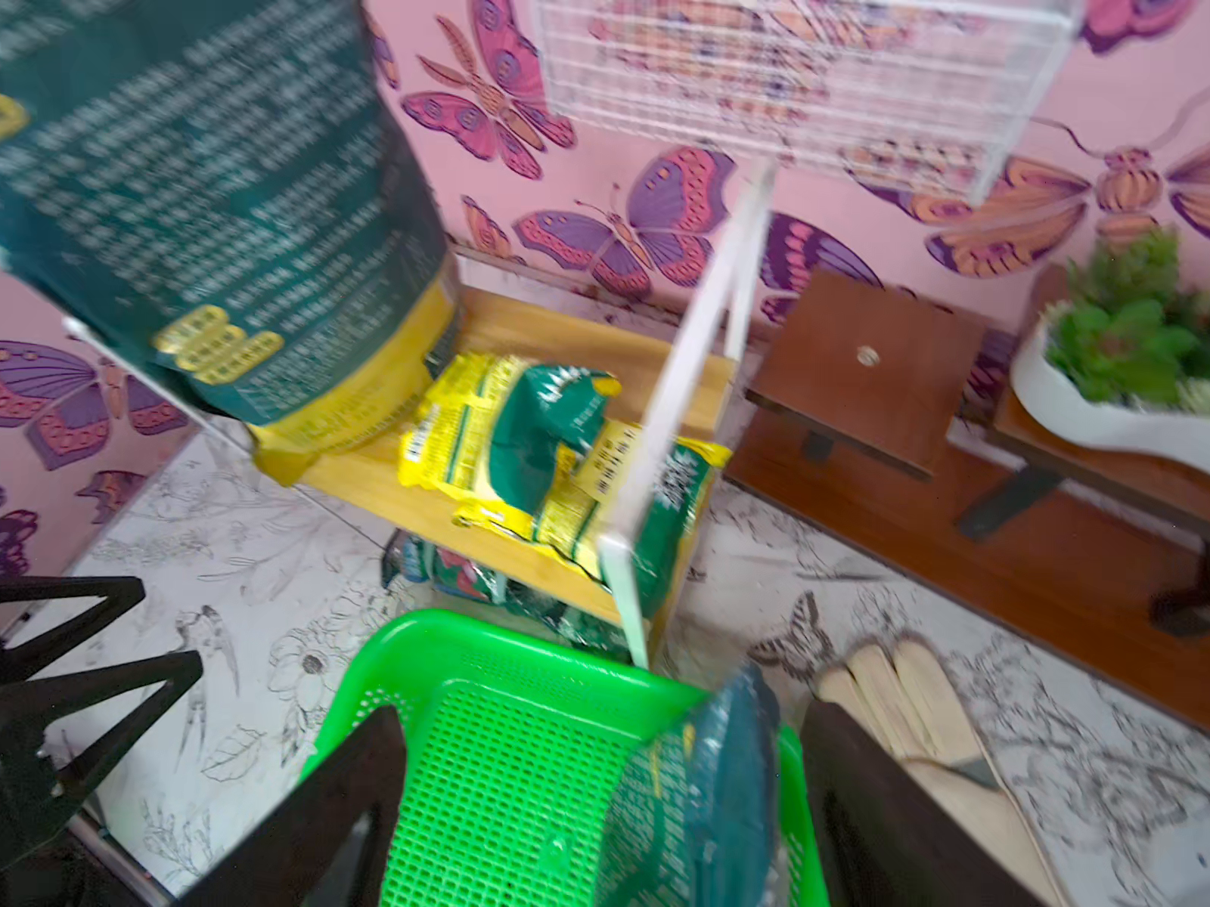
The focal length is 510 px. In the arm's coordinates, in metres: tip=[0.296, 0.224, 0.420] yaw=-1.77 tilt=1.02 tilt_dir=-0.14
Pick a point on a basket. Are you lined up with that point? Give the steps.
Basket: at (524, 719)
Where the gripper would land if it went straight down: (641, 766)
Gap right in the image ≈ -0.113 m
Gap up in the image ≈ 0.039 m
Image right, in the arm's axes = (cos(yaw), sin(yaw)) = (cos(-1.77), sin(-1.77)) = (-0.198, -0.980)
Image up, in the arm's axes = (-sin(yaw), cos(yaw)) = (0.980, -0.198)
Move = gap right * image right + gap up * image up = -0.113 * (-0.198, -0.980) + 0.039 * (0.980, -0.198) = (0.061, 0.103) m
Goal = tip + move = (0.296, 0.224) + (0.061, 0.103) = (0.357, 0.327) m
Distance to move = sqrt(0.061^2 + 0.103^2) = 0.120 m
Lined up (within 0.02 m)? 0.120 >= 0.02, so no
